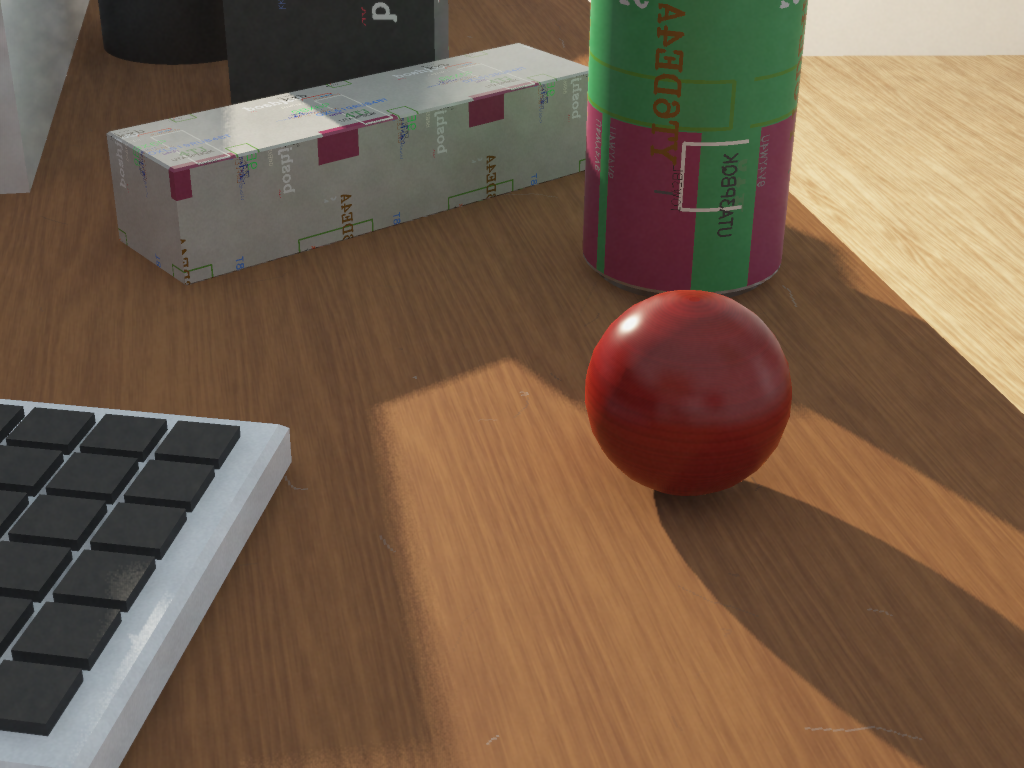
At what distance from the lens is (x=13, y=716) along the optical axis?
0.276 m

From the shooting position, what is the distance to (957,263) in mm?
2506

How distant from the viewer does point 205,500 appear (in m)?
0.347

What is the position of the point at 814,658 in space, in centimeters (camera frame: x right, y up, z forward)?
(6.5, -5.9, 32.0)

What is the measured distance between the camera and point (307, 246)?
0.508 meters

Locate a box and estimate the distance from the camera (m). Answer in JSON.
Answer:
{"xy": [344, 158], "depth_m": 0.504}

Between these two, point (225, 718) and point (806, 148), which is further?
point (806, 148)

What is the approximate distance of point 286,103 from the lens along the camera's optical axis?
52.4 centimetres

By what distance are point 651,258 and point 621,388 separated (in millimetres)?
124

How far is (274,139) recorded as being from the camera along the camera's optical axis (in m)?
0.490

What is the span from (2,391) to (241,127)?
13.0 centimetres

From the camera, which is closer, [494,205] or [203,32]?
[494,205]

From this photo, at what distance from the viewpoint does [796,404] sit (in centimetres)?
41.8

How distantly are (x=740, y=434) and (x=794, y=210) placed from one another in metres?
0.217

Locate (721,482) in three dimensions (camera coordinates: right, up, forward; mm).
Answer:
(50, -24, 358)

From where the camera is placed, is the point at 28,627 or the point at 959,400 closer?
the point at 28,627

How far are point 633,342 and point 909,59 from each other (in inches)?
135.04

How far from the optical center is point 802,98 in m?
3.294
